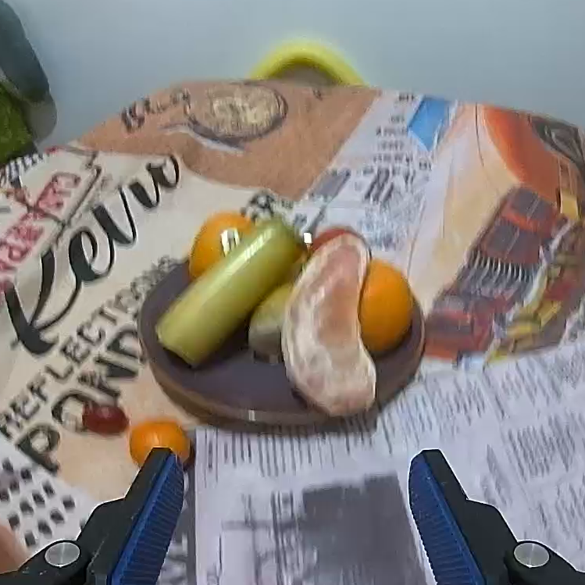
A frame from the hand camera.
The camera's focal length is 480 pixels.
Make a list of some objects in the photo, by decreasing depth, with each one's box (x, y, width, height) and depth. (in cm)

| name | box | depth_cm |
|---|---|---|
| orange fruit | [188, 212, 67, 68] | 31.6 |
| dark round plate | [138, 264, 287, 162] | 29.1 |
| green cylindrical vegetable | [155, 218, 149, 148] | 28.7 |
| orange fruit | [358, 259, 57, 96] | 28.6 |
| red date | [82, 405, 48, 31] | 27.2 |
| peeled pomelo segment | [282, 234, 94, 182] | 25.6 |
| orange fruit | [129, 419, 62, 47] | 24.6 |

